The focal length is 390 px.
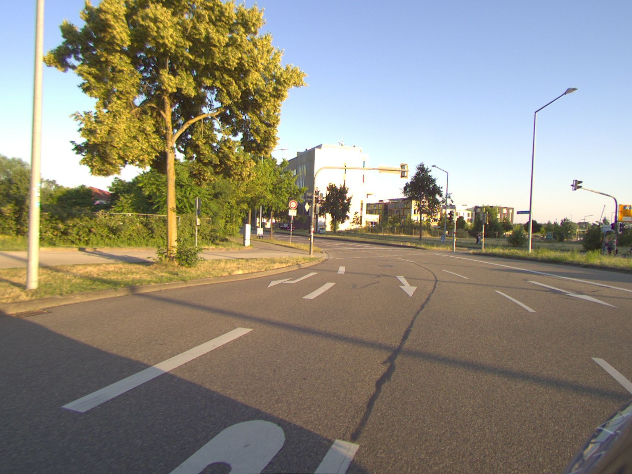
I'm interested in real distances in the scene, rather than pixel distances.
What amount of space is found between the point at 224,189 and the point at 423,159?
35583mm

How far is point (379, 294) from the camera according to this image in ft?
30.4

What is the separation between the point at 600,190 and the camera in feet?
114

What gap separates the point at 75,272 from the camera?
33.6ft

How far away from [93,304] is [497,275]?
517 inches

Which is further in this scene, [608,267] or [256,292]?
[608,267]

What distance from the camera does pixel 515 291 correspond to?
10.5 meters

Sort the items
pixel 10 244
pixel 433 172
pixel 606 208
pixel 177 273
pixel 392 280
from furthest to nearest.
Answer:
pixel 433 172, pixel 606 208, pixel 10 244, pixel 392 280, pixel 177 273

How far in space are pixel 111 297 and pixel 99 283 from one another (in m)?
1.26

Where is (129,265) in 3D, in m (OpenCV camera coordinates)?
(-6.04, 0.88, 12.38)

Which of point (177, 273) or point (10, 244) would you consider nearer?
point (177, 273)

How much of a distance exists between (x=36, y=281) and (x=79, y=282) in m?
0.86

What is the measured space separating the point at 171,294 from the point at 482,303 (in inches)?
260

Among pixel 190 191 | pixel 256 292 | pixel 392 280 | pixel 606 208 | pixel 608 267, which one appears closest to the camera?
pixel 256 292

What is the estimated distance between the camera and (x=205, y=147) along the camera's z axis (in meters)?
13.3

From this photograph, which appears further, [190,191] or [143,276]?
[190,191]

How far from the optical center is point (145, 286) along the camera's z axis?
29.2ft

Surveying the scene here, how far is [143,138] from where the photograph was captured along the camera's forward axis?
1092 centimetres

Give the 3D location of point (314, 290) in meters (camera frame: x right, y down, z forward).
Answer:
(-0.05, 1.24, 9.52)

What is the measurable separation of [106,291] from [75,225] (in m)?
15.7

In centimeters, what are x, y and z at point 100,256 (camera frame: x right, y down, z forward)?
(-812, 71, 1437)

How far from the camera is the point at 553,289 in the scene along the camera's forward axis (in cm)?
1108

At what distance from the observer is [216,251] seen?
68.9ft
